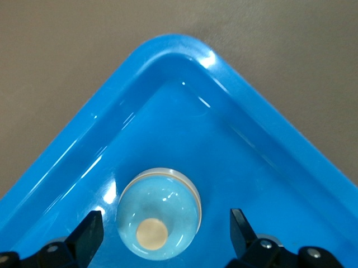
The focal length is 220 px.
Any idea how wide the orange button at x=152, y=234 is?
0.019 m.
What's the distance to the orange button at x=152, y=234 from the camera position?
0.132 m.
